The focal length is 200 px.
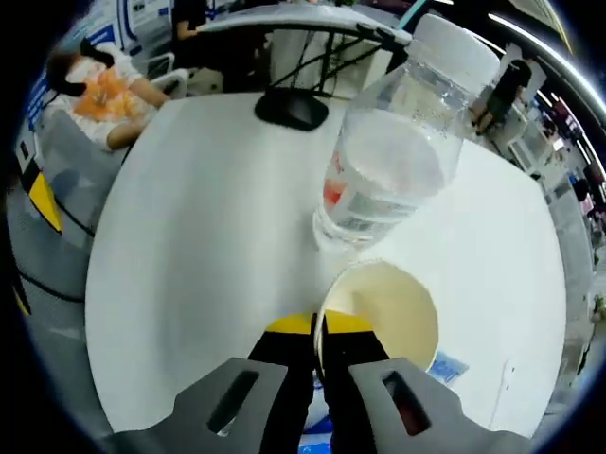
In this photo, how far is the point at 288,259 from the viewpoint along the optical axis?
16.7 centimetres

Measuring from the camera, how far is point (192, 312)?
0.440ft

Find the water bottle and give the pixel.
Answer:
(388, 161)

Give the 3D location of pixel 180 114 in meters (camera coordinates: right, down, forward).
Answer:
(-0.207, -0.168, 0.231)

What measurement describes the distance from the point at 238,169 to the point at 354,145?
158 mm

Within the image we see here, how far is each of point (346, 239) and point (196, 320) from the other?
0.138 meters

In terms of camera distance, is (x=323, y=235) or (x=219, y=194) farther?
(x=219, y=194)

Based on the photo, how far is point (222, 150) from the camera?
0.207 meters

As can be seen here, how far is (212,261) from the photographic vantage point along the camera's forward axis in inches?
6.13

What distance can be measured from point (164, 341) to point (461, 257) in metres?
0.325

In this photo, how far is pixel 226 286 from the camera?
0.149m

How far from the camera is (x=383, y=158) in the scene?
2.69 inches

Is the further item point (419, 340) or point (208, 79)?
point (208, 79)

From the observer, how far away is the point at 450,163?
67 mm

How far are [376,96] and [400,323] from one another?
0.405 ft

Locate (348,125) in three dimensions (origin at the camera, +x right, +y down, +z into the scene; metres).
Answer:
(0.015, -0.041, 0.076)

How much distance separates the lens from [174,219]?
6.49 inches

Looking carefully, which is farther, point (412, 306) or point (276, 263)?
point (276, 263)
